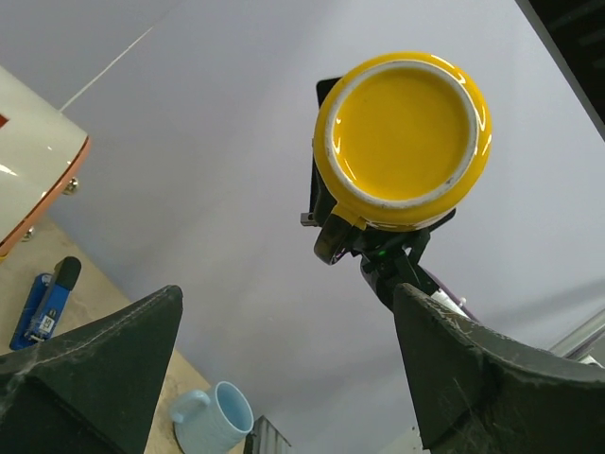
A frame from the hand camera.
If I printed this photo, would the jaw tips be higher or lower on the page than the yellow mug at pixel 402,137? lower
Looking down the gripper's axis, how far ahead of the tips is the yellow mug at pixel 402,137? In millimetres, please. 67 millimetres
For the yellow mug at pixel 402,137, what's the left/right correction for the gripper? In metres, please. 0.053 metres right
